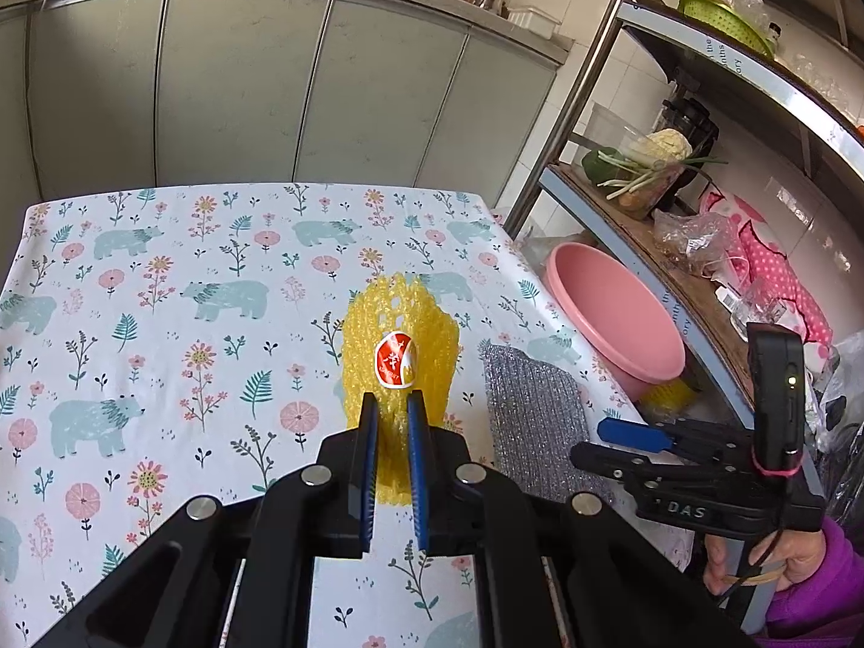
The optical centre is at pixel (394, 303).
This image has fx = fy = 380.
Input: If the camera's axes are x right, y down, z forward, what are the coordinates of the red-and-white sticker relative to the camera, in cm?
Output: (0.1, 1.4, 12.3)
